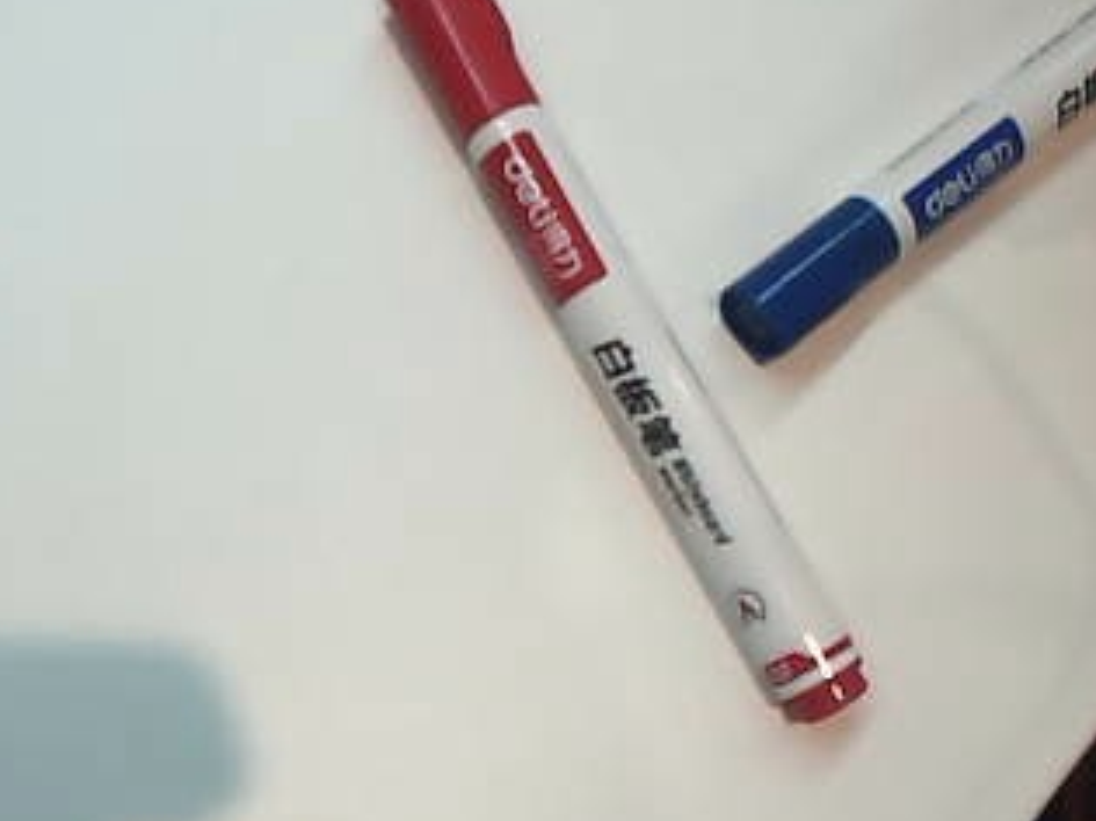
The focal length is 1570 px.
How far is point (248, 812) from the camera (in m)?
0.240
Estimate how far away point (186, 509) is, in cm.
24.8
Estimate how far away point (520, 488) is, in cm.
26.2
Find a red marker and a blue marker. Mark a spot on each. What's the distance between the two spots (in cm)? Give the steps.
Red marker: pixel (628, 419), depth ≈ 26.1 cm
Blue marker: pixel (1014, 133), depth ≈ 28.6 cm
Difference across the image ≈ 8.7 cm
Depth difference = 28.6 − 26.1 = 2.5 cm
Distance = √(difference across the image² + depth difference²) = √(8.7² + 2.5²) = 9.1 cm
